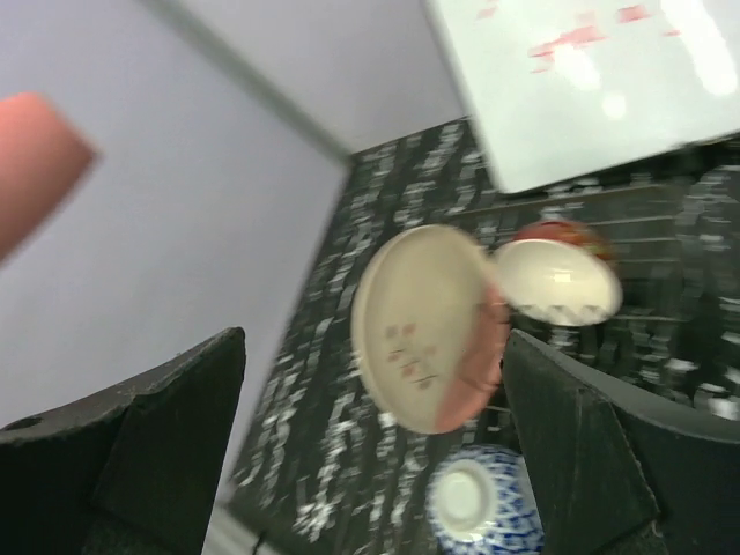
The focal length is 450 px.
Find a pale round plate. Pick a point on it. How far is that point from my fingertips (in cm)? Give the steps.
Where the fingertips would meet: at (369, 341), depth ≈ 14.9 cm
Pale round plate: at (553, 282), depth ≈ 43.0 cm
Ahead = object depth - fingertip depth = 43.0 - 14.9 = 28.1 cm
Right of the fingertips ≈ 17.2 cm
Down from the fingertips ≈ -1.9 cm
Total distance = √(ahead² + right² + down²) = √(28.1² + 17.2² + (-1.9)²) = 33.0 cm
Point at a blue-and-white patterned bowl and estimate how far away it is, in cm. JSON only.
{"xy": [481, 508], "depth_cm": 38.8}
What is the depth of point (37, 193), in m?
0.243
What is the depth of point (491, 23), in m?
0.533
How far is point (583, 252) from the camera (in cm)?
38.5
